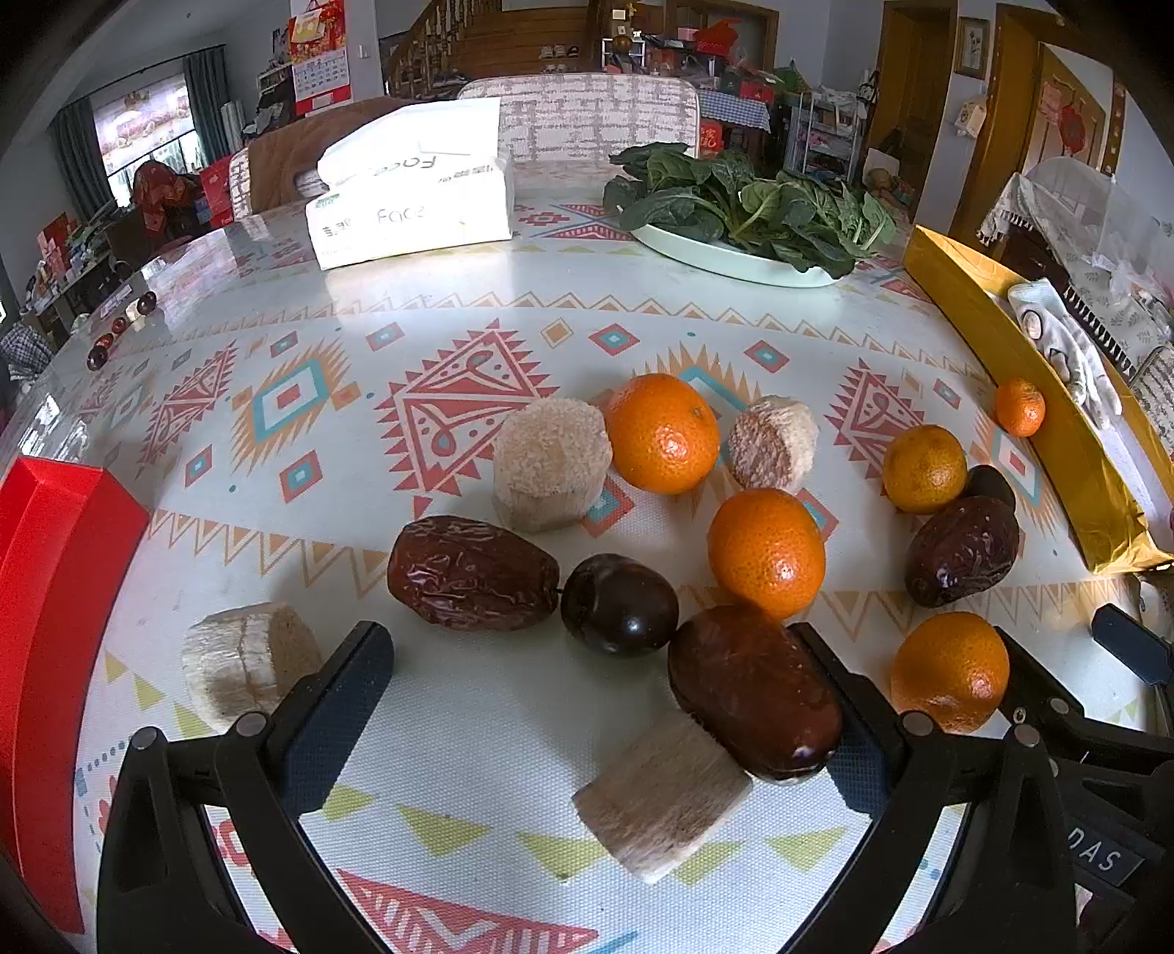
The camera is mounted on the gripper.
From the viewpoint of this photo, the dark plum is 95 mm away.
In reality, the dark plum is 27 mm wide.
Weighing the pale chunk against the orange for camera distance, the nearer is the pale chunk.
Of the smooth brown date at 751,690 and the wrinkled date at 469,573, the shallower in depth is the smooth brown date.
